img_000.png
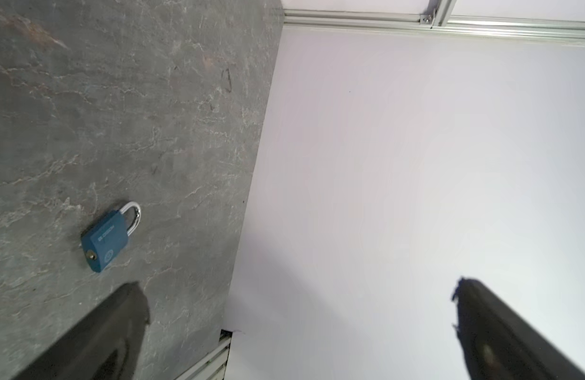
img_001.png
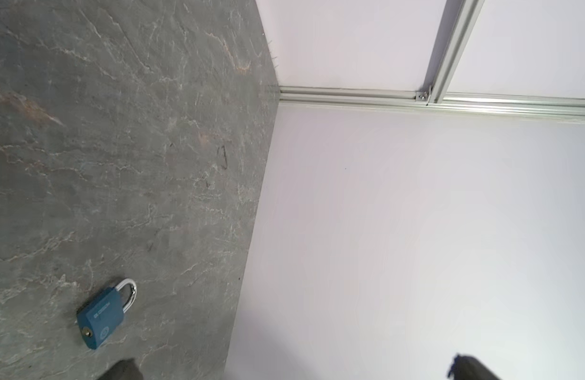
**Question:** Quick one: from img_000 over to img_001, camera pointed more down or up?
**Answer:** up

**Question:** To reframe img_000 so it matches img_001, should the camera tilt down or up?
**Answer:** up

